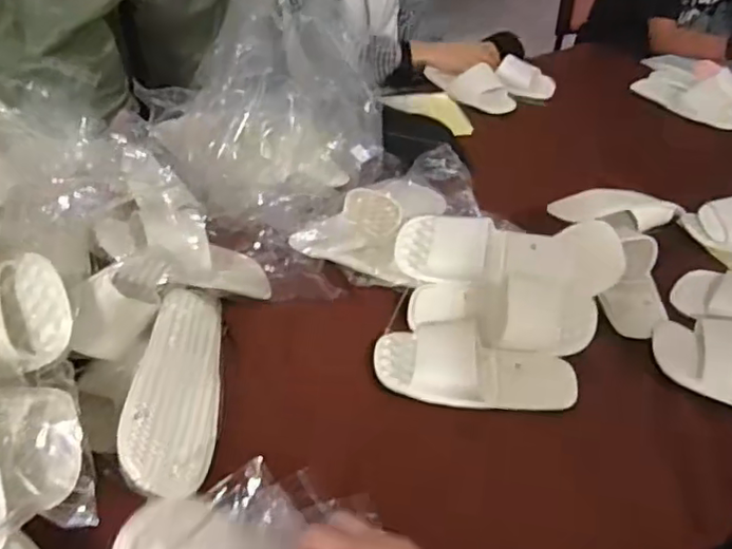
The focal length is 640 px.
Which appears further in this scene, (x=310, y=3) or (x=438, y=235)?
(x=310, y=3)

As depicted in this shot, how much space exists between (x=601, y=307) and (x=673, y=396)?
14.6cm

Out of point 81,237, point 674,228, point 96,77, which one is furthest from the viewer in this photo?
point 96,77

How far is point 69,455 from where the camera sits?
56.8cm

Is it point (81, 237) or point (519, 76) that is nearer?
point (81, 237)

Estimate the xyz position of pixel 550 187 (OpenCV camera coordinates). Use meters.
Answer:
(0.323, -0.152, 1.122)

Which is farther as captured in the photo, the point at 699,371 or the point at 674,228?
the point at 674,228

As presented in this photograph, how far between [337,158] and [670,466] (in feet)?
2.047

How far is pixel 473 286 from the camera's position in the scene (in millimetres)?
817

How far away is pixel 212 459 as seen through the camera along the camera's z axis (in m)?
0.657

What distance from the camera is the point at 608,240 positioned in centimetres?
85.4

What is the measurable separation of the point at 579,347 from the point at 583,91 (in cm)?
76.7

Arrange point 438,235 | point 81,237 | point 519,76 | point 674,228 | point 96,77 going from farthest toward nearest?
point 96,77
point 519,76
point 674,228
point 438,235
point 81,237

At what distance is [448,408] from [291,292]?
0.252 meters

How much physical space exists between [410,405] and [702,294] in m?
0.435

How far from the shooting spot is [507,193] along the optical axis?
3.574ft

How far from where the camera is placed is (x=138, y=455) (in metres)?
0.609

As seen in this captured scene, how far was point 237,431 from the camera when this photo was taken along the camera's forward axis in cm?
69.0

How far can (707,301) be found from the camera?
85.5 cm

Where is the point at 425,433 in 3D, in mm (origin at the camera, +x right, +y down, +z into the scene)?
(68, 182, 736)

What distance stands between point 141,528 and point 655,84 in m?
1.315

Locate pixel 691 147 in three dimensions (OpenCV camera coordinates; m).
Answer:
(0.614, -0.240, 1.210)

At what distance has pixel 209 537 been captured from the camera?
0.500m
